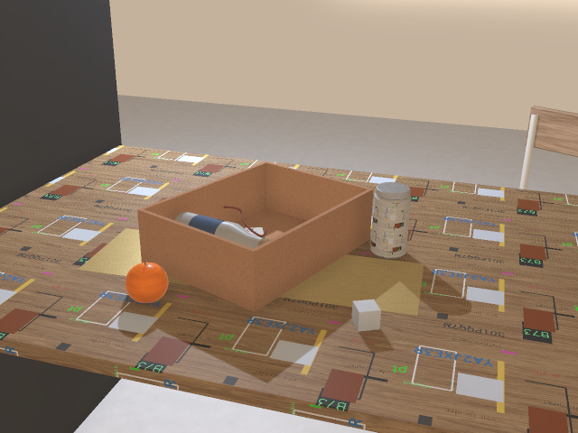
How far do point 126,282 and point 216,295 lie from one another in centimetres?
16.5

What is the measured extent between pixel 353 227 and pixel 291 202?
0.740 feet

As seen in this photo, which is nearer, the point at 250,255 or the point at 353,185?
the point at 250,255

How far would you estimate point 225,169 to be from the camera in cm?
191.0

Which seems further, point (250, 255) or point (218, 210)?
point (218, 210)

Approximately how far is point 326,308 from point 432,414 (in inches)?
12.53

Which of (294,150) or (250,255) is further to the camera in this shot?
(294,150)

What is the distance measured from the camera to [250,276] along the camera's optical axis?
115.8 centimetres

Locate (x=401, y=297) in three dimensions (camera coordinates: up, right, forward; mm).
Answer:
(-151, 211, 1238)

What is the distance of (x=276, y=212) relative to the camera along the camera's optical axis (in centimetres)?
160.4

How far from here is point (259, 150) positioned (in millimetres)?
4847

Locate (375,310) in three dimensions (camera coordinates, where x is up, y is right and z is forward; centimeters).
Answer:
(-16.0, 14.6, 111.8)

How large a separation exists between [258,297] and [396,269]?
31.9cm

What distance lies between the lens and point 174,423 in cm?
211.0

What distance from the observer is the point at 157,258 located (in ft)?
4.292

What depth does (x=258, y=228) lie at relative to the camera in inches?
55.94

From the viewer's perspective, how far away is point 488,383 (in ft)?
3.282
